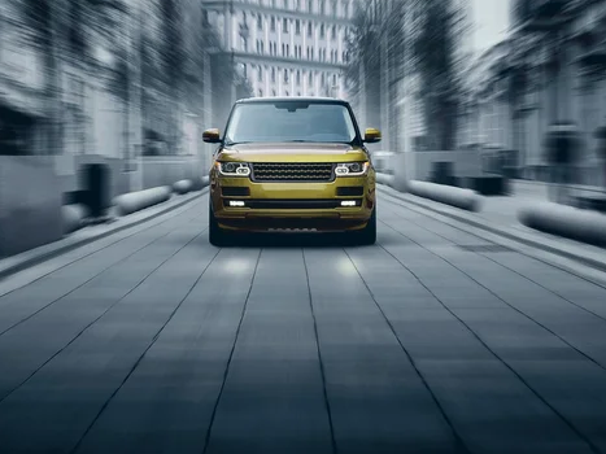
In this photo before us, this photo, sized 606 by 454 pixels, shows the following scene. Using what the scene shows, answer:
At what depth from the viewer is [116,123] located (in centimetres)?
2476

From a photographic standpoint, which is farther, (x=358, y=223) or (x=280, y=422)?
(x=358, y=223)

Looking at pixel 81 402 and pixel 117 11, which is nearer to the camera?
pixel 81 402

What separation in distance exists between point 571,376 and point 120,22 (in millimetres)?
15154

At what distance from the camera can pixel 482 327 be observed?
6.66 metres

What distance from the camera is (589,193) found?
625 inches

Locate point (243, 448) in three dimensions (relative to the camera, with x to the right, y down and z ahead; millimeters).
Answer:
(-242, 896, 3982)

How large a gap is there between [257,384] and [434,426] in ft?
3.63

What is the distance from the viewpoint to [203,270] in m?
9.86

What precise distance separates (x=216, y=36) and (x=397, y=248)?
34.7 meters

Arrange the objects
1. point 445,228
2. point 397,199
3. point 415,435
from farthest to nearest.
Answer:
point 397,199, point 445,228, point 415,435

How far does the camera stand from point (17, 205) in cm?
1102

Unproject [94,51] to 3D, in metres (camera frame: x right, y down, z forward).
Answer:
(-3.82, -3.21, 17.98)

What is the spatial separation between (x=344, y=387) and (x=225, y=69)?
45.3 m

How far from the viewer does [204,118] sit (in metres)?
39.6

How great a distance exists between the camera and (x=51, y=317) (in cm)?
715

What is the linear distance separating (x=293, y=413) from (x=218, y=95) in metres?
45.3

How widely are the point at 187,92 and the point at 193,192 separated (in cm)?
411

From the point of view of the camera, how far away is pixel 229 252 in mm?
11631

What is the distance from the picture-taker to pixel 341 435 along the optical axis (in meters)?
4.16

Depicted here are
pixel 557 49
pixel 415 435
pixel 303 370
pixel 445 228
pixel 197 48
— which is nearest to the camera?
pixel 415 435

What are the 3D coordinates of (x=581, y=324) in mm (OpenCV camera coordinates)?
(1908, 670, 6730)
